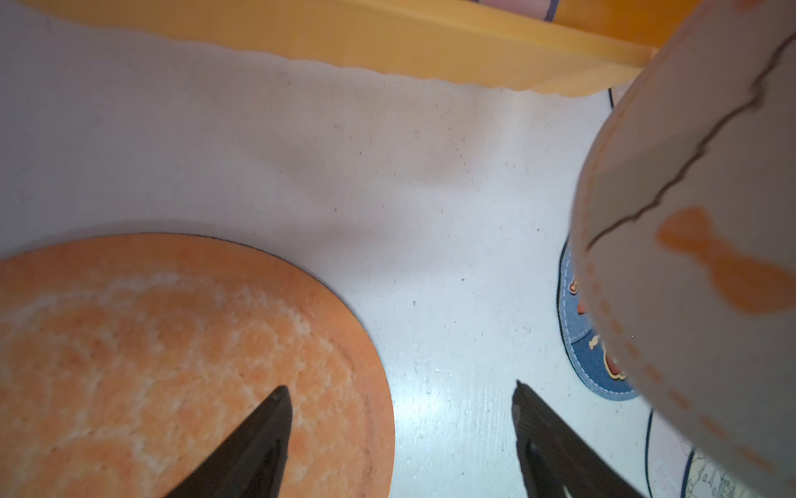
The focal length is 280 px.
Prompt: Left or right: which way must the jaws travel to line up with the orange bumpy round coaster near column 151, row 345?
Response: left

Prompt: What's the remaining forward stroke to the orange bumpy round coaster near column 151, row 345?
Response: 25 millimetres

